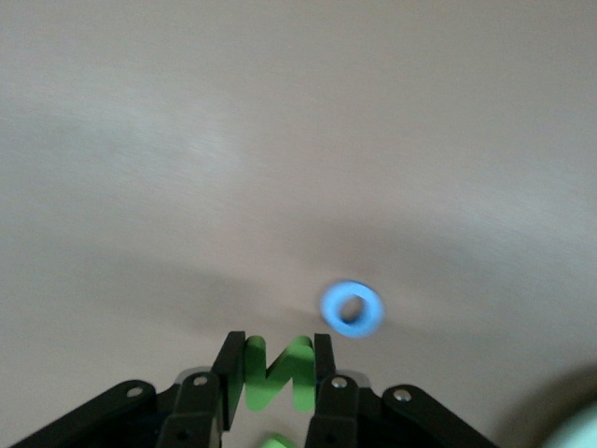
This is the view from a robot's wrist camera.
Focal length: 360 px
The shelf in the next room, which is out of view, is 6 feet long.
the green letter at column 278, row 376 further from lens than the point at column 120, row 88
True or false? false
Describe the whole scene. A black gripper at the bottom of the view holds a green letter-shaped piece, which looks like an M from this side, between its fingers. A blue ring, shaped like the letter O, lies on a plain grayish surface just beyond it. Part of a pale teal rounded object shows in the bottom right corner.
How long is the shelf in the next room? 6 feet
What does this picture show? A black gripper is holding a green letter-shaped piece near a blue ring on a plain grayish surface.
